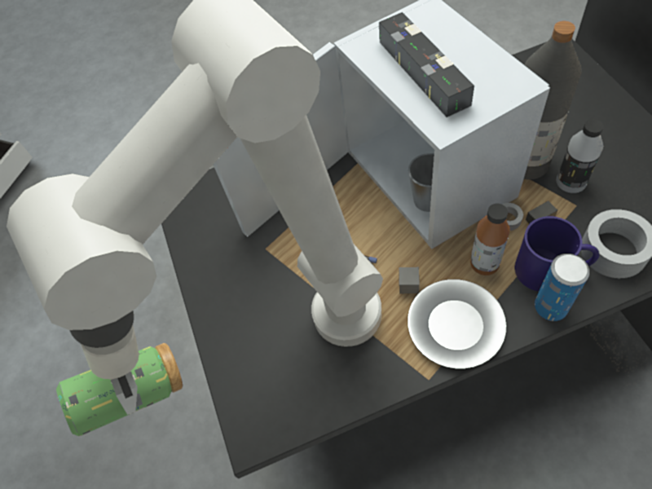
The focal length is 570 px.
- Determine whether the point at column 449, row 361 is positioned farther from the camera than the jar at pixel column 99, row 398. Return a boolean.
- True
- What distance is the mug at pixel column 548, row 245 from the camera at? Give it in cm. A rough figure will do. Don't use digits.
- Ninety-nine centimetres
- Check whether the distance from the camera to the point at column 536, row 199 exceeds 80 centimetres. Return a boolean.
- True
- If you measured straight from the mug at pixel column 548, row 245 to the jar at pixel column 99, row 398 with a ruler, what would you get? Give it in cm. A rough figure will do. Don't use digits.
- Seventy-five centimetres
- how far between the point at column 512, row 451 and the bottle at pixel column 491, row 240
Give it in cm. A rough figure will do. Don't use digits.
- Seventy-eight centimetres
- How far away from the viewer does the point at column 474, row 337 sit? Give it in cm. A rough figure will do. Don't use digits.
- Ninety-three centimetres
